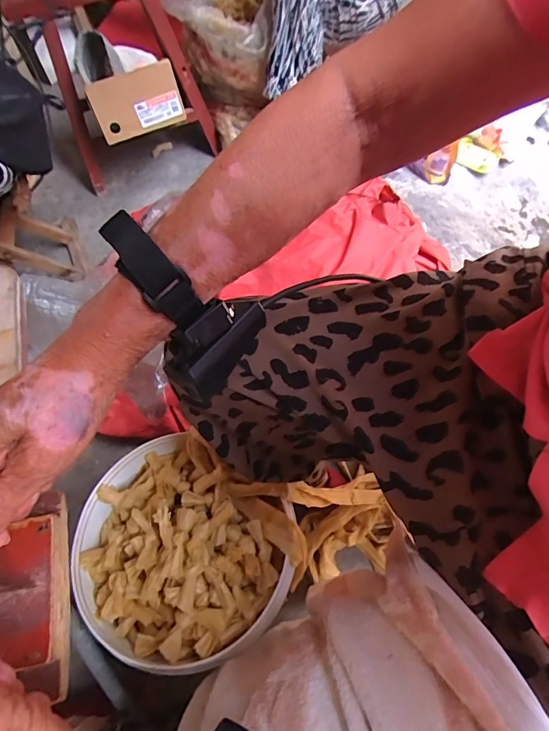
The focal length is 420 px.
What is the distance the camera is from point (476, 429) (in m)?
0.32

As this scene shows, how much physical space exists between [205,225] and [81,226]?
1.08 m

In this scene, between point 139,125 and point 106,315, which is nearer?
point 106,315

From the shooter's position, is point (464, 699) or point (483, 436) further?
point (483, 436)

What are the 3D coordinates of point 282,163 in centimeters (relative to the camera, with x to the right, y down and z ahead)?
(0.4, -11.7, 24.3)

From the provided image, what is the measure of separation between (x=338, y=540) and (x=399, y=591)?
0.41 m

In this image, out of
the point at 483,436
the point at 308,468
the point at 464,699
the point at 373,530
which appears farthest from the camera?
the point at 373,530

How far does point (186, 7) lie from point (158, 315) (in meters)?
1.18

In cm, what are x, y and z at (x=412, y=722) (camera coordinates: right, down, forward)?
(8.7, 22.6, 26.5)

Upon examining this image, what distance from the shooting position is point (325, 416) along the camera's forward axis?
0.34m

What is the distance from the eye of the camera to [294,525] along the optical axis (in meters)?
0.49

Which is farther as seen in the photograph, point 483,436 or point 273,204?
point 483,436

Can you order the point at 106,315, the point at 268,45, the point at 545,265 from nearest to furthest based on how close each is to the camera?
the point at 106,315 < the point at 545,265 < the point at 268,45

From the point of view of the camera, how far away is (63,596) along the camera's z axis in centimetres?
25.4

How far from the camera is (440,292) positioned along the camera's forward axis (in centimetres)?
34.7

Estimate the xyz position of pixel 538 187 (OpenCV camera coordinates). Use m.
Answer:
(0.793, -0.537, 1.262)

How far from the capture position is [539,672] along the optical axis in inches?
10.33

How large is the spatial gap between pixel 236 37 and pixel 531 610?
125.7cm

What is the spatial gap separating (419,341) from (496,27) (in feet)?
0.66

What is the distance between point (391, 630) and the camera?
31.3 centimetres

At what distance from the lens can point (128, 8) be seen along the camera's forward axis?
143.2 centimetres

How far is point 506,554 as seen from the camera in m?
0.31

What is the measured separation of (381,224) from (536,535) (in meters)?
0.59
